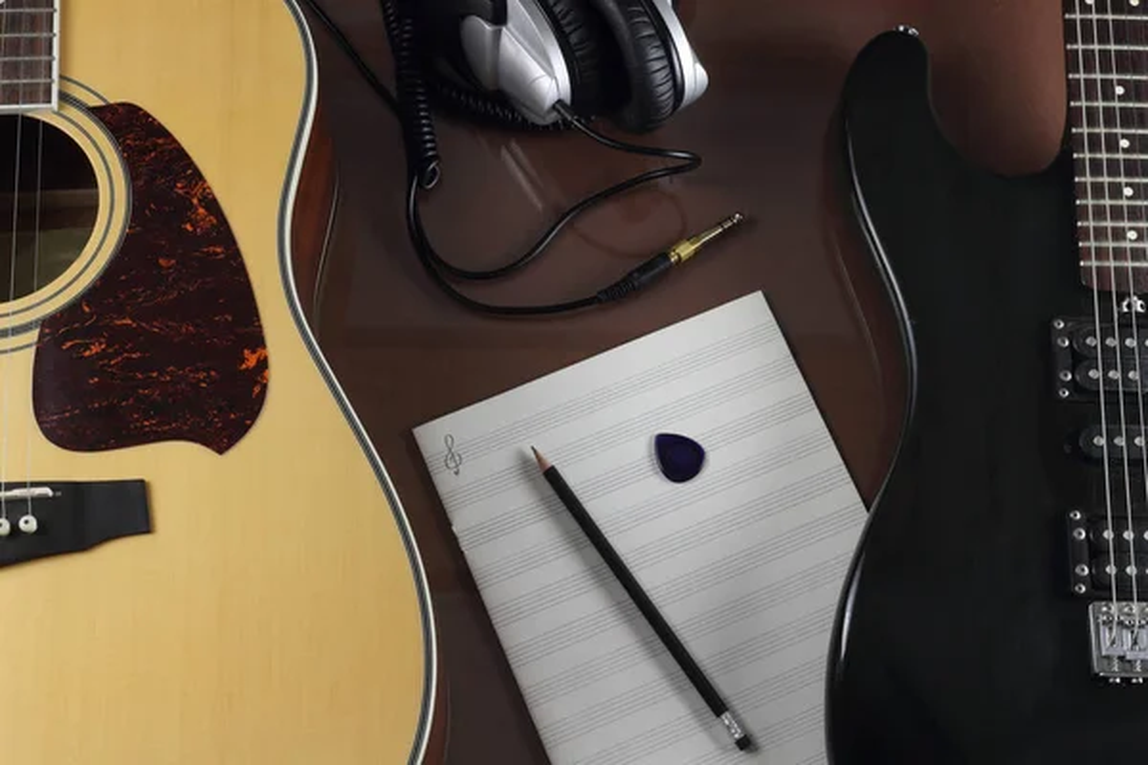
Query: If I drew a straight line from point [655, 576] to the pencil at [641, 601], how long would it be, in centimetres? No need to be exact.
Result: 2
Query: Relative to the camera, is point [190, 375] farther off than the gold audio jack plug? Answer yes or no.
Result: no
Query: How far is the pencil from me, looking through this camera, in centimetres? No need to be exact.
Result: 94
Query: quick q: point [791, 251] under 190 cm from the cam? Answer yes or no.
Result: yes
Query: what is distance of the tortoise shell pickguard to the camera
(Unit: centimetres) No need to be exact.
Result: 88
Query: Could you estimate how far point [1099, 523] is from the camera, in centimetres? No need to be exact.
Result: 90
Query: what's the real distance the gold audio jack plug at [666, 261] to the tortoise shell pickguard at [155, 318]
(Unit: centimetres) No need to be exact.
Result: 28
